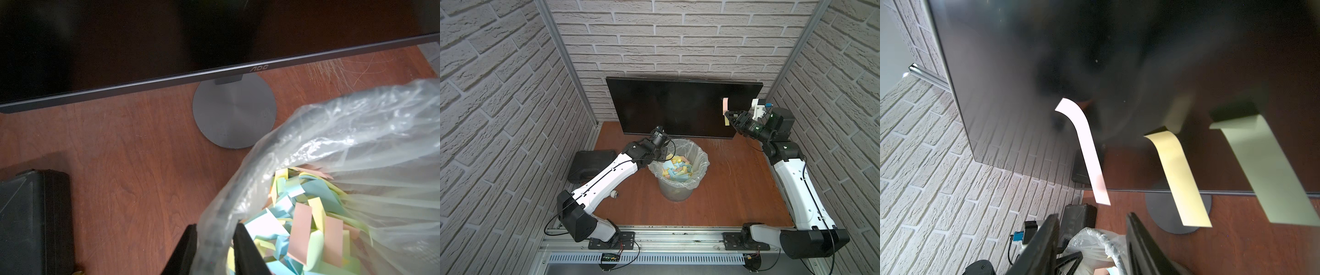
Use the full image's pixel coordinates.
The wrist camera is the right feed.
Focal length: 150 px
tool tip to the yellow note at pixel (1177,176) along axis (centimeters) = 3.2
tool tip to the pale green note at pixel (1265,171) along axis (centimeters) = 1.0
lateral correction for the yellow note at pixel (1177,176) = right
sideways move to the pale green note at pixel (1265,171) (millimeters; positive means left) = -101
